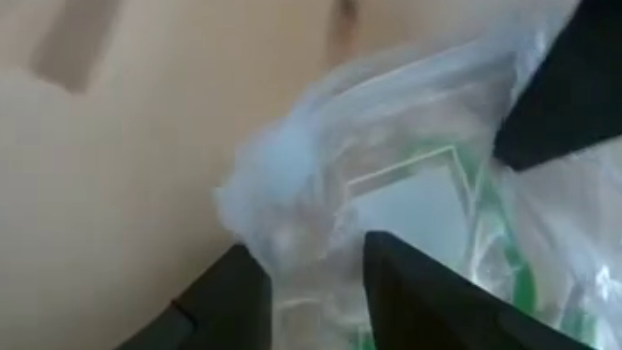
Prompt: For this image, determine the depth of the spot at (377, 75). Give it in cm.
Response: Depth: 15.5 cm.

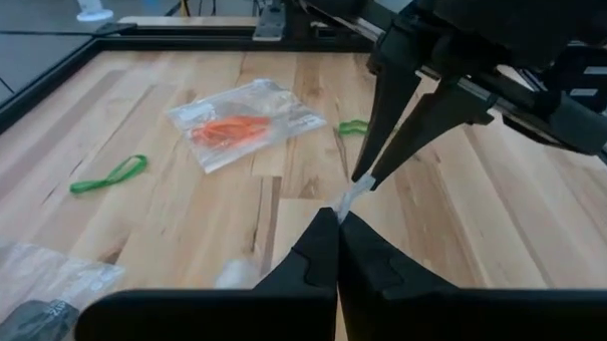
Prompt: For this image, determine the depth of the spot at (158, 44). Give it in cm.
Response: Depth: 59.9 cm.

